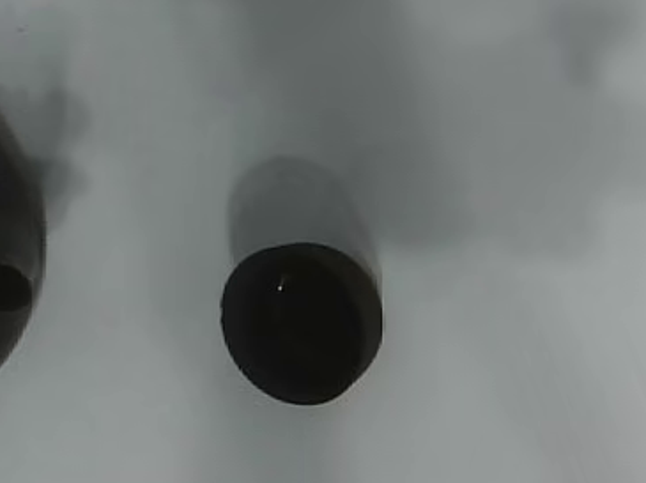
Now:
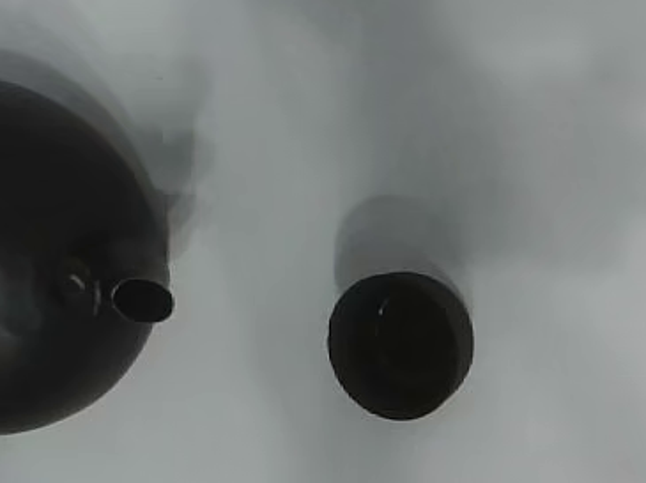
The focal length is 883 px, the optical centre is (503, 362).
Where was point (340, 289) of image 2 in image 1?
[234, 261]
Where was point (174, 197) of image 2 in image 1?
[47, 164]
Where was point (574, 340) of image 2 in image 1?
[490, 314]
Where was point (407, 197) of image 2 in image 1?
[304, 161]
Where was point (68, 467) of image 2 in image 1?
out of view
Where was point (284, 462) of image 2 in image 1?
[185, 450]
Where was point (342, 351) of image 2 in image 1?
[237, 331]
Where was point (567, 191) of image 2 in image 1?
[477, 153]
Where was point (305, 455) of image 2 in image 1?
[208, 442]
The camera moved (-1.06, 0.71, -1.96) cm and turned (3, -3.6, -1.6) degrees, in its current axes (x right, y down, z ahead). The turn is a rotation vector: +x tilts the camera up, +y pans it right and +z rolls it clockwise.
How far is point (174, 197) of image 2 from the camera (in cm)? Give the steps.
Same point in image 1: (47, 164)
Lens distortion: small
With the camera's turn undone = (47, 164) rotated by (-3, 3.6, 1.6) degrees = (124, 206)
Disparity in x = 124 - 174 = -50 px
Pixels from centre = 124 - 503 = -379 px
Depth = (focal length * move right - pixels from centre * move ahead) / disparity = (883 * (-1.06) - (-379) * (-1.96)) / (-50) = (-935.98 - 742.84) / (-50) = -1678.82 / (-50) = 33.6 cm
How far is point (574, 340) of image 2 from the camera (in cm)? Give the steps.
Same point in image 1: (490, 314)
Lens distortion: small
With the camera's turn undone = (490, 314) rotated by (-3, 3.6, 1.6) degrees = (546, 361)
Disparity in x = 546 - 574 = -28 px
Pixels from centre = 546 - 503 = 43 px
Depth = (focal length * move right - pixels from centre * move ahead) / disparity = (883 * (-1.06) - 43 * (-1.96)) / (-28) = (-935.98 - (-84.28)) / (-28) = -851.7 / (-28) = 30.4 cm
